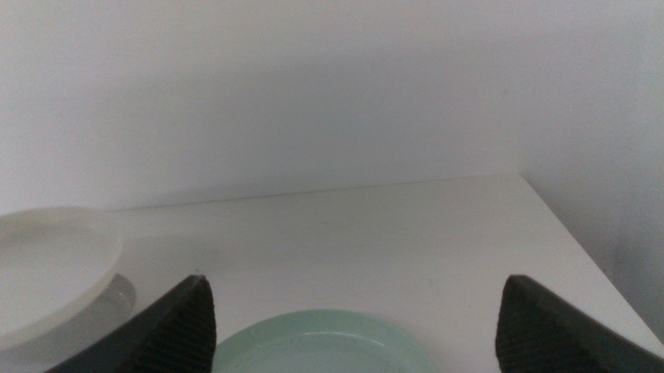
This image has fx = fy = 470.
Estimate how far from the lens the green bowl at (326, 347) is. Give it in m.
Its depth is about 0.375 meters.
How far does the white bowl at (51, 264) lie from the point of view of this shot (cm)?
Roughly 43.3 centimeters from the viewpoint.
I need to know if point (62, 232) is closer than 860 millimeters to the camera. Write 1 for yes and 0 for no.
1
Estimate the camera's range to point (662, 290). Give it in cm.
Roughly 58.3 centimeters from the viewpoint.
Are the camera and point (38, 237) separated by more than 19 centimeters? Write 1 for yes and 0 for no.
1
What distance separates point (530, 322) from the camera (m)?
Approximately 0.102 meters.
